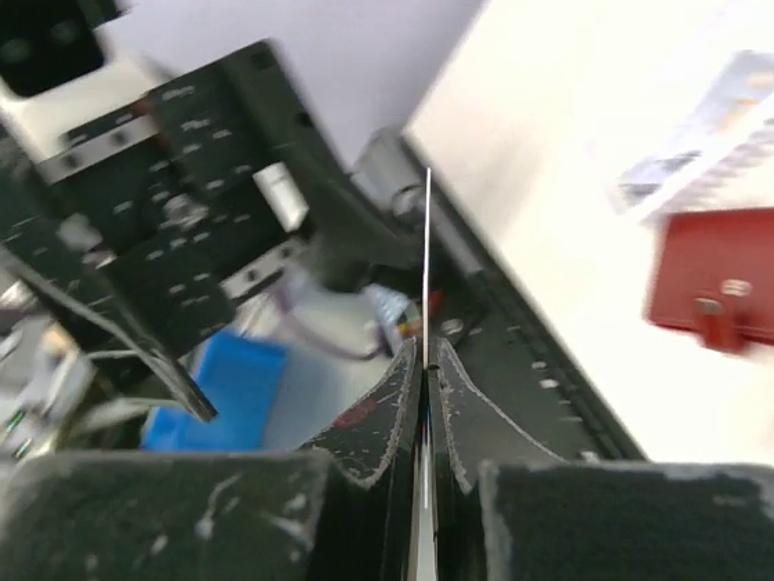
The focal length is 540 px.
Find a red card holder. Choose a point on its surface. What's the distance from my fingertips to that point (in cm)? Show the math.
Where the fingertips would meet: at (427, 348), depth ~ 14.9 cm
Red card holder: at (747, 276), depth ~ 29.8 cm
Ahead = object depth - fingertip depth = 29.8 - 14.9 = 14.9 cm
Right of the fingertips ~ 17.4 cm
Down from the fingertips ~ -1.9 cm
Total distance = sqrt(ahead**2 + right**2 + down**2) = sqrt(14.9**2 + 17.4**2 + (-1.9)**2) = 23.0 cm
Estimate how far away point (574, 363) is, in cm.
39.3
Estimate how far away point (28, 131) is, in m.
0.206
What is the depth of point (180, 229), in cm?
23.1
